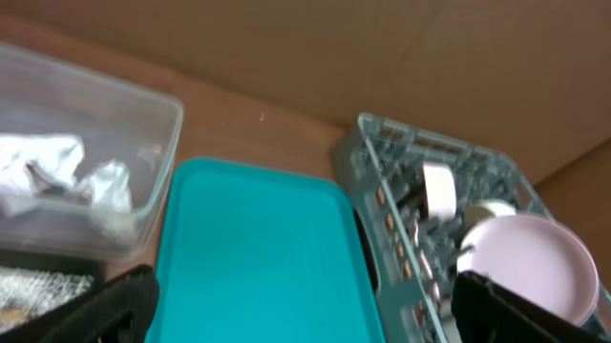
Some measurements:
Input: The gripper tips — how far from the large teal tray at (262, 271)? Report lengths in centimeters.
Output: Roughly 35.4 cm
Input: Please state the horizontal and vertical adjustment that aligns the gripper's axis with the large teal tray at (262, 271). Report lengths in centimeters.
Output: 6.1 cm to the left, 23.9 cm down
